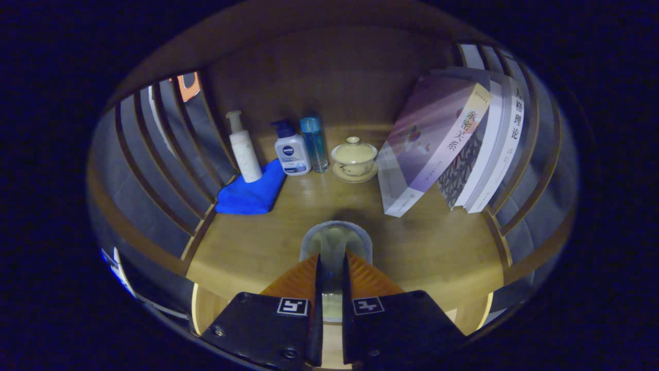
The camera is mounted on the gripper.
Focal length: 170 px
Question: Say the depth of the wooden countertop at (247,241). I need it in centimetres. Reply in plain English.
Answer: The camera is 23.0 centimetres from the wooden countertop at (247,241).

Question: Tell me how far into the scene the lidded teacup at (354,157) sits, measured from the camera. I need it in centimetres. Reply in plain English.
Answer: It's about 27.3 centimetres away.

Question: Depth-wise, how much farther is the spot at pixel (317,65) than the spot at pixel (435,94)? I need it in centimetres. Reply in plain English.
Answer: That's about 6.1 centimetres.

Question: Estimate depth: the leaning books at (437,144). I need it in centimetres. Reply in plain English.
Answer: It's about 15.1 centimetres away.

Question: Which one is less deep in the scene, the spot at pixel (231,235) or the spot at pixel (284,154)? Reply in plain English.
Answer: The spot at pixel (231,235), by the look of it.

